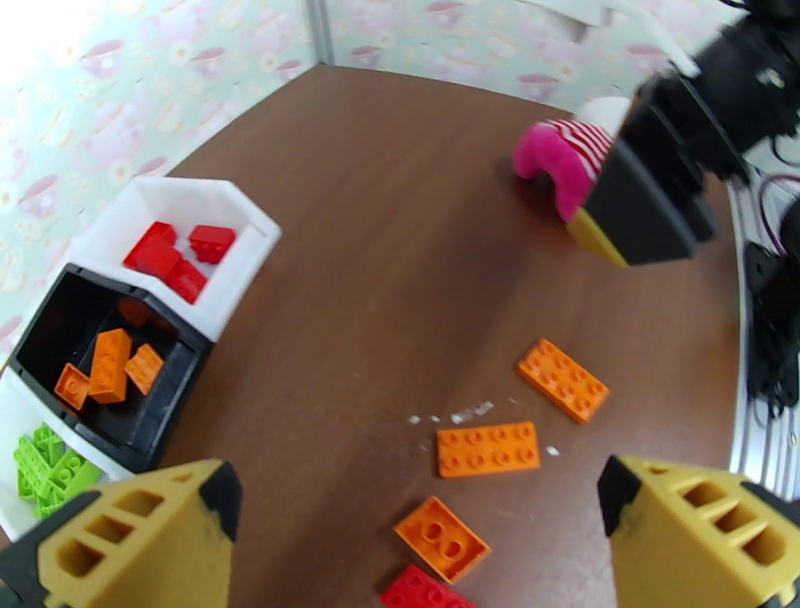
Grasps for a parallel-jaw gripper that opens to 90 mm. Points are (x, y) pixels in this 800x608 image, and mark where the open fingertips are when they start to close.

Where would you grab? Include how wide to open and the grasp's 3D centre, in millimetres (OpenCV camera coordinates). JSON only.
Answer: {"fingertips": [[482, 415], [490, 491]], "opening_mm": 54, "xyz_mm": [51, 104, 255]}

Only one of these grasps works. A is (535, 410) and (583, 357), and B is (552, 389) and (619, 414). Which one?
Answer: A

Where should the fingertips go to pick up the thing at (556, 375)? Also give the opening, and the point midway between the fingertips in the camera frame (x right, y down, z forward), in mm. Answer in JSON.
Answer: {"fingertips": [[539, 409], [581, 359]], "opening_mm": 53, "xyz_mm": [110, 66, 281]}

